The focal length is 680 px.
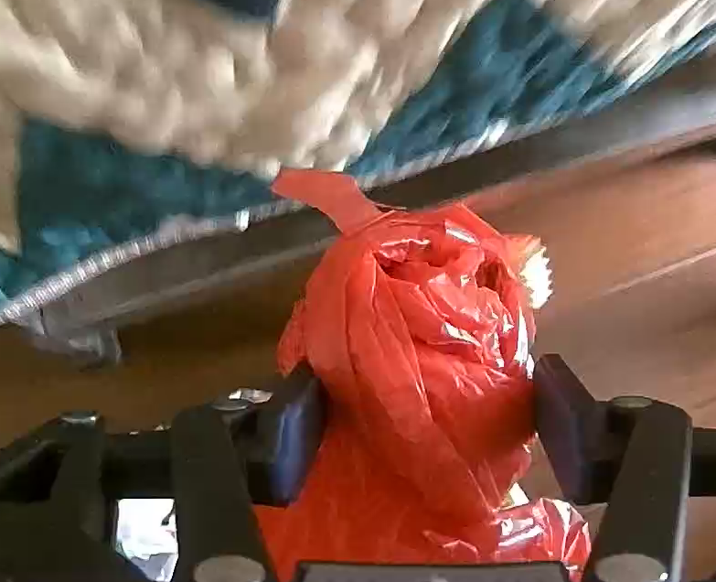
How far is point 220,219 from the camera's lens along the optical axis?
0.28 meters

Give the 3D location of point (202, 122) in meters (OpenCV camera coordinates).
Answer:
(-0.048, -0.050, 0.199)

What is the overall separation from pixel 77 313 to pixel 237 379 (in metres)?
0.14

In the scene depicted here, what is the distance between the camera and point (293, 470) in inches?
4.24

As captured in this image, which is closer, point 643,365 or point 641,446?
point 641,446

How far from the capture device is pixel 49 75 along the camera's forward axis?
0.16m

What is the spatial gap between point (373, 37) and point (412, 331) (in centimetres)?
9.6

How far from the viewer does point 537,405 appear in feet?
0.43

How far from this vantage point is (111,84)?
171 millimetres

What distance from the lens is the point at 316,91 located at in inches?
7.92

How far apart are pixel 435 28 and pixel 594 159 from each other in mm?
233

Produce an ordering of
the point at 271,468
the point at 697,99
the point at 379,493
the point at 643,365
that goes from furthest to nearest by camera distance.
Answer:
the point at 643,365 → the point at 697,99 → the point at 379,493 → the point at 271,468

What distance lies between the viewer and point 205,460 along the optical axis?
8.9 cm

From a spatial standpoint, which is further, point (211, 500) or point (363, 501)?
point (363, 501)

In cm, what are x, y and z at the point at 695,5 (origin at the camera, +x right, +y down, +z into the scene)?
(12.3, -10.3, 21.3)

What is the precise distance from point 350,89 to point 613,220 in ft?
1.08

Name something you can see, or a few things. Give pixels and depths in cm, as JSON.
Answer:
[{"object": "red plastic bag", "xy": [430, 331], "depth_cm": 13.0}]

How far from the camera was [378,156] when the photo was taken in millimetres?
262
